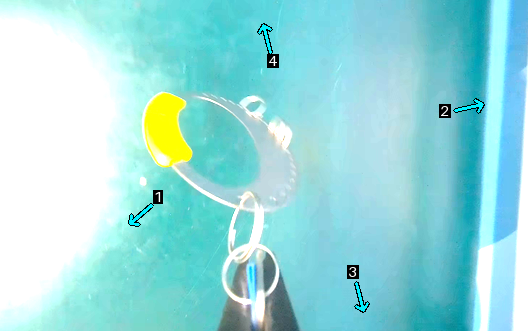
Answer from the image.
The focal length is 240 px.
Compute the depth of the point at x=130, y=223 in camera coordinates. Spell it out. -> Two hundred twenty millimetres
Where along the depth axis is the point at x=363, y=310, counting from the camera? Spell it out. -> Three hundred twenty-five millimetres
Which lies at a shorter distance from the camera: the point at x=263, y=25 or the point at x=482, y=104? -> The point at x=263, y=25
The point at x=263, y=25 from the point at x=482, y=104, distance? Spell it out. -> Three hundred twenty-two millimetres
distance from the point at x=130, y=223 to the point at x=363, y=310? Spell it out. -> Two hundred eighty-two millimetres
